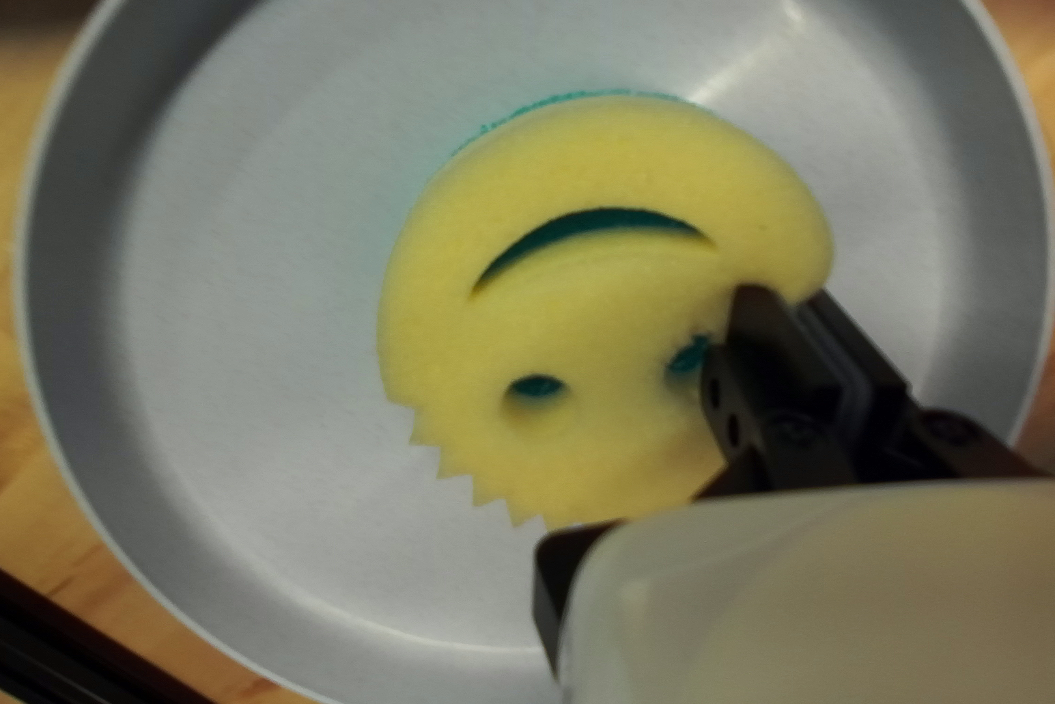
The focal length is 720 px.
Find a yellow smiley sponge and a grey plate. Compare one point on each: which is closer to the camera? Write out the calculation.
Yellow smiley sponge: at (593, 225), depth: about 14.7 cm
Grey plate: at (265, 110), depth: about 16.8 cm
Compare the depths: 14.7 < 16.8
Closer: yellow smiley sponge
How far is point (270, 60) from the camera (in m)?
0.163
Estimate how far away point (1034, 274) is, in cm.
17.2
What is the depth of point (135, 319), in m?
0.190
